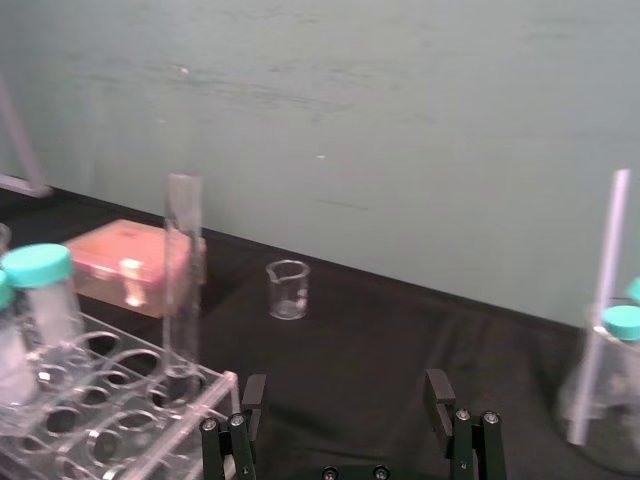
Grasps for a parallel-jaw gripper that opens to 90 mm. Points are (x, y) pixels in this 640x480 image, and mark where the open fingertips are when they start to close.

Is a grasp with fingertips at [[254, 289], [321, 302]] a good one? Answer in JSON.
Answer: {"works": true}

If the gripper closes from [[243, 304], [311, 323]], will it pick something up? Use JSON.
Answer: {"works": false, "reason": "slips"}

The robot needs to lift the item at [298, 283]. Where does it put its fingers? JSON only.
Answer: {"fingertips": [[258, 294], [317, 294]]}

